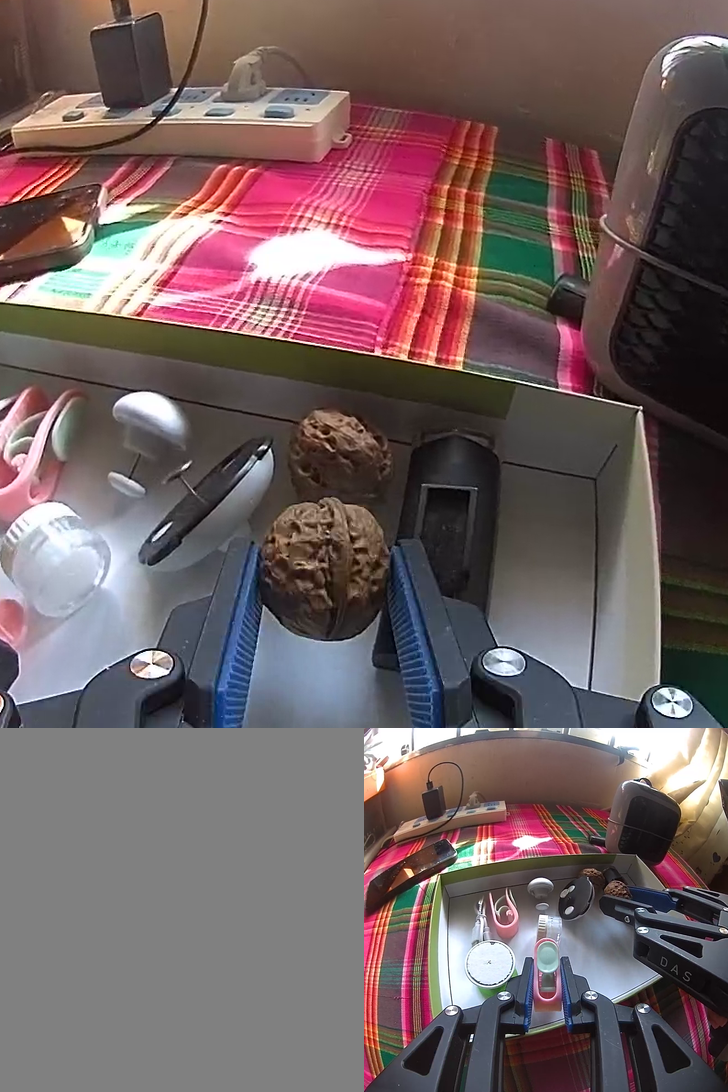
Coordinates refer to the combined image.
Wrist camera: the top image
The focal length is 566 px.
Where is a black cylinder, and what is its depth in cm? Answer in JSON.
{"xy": [453, 506], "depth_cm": 13.7}
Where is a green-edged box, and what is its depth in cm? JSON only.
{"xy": [626, 494], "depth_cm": 13.5}
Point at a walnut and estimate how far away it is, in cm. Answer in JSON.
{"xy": [319, 566], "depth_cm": 10.6}
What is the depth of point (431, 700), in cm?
7.2
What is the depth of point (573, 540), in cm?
15.0
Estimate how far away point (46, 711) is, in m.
0.070
